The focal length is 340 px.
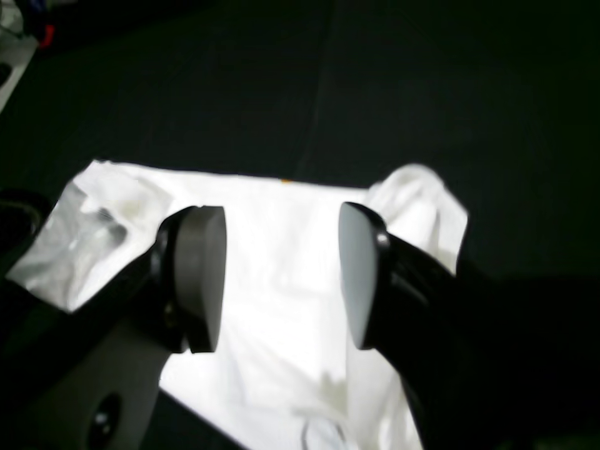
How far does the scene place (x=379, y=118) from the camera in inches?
12.42

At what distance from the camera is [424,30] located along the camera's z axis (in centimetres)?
33.7

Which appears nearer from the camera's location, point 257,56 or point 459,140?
point 459,140

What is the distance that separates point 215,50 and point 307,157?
0.723 ft

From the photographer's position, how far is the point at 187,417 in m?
0.266

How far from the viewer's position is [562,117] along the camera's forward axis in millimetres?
268

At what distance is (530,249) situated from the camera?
0.793ft

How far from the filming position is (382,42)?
0.346m

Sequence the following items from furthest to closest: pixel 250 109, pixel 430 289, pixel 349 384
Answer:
pixel 250 109 > pixel 349 384 > pixel 430 289

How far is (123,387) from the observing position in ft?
0.206

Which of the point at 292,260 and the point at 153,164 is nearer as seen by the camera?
the point at 292,260

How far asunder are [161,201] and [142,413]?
0.321 metres

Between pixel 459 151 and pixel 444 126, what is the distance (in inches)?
1.07

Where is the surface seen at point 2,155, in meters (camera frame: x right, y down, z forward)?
(-0.543, -0.128, 0.589)

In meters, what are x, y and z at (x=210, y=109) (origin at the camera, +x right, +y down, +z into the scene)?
(-0.104, -0.134, 0.391)

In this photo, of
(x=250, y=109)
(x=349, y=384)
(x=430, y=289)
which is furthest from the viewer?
(x=250, y=109)

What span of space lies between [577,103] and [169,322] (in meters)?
0.326

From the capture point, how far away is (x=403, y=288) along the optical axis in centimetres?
7.3

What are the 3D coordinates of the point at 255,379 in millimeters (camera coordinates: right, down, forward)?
(-34, 118, 259)

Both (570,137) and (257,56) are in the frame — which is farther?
(257,56)

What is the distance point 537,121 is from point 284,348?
0.260 meters

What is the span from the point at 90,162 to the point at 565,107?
520 mm

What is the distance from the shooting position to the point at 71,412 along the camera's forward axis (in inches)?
1.94
